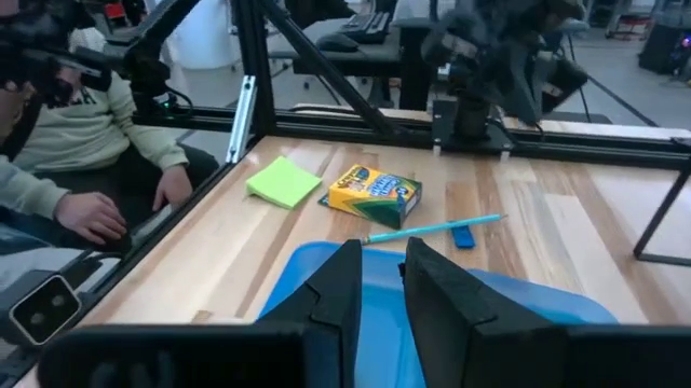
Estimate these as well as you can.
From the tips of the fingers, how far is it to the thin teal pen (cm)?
~29.0 cm

